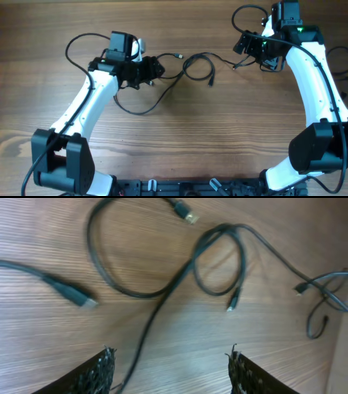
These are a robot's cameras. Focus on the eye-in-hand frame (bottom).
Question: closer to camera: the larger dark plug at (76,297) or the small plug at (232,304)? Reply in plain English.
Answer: It's the larger dark plug.

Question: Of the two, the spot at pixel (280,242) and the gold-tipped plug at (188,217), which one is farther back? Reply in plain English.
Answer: The spot at pixel (280,242) is further away.

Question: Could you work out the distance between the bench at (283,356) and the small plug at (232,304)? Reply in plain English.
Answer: Straight line: 27.4 cm.

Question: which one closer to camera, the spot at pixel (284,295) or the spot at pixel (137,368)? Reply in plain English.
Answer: It looks like the spot at pixel (137,368) is nearer.

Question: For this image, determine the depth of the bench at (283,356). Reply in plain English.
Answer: About 45.6 cm from the camera.

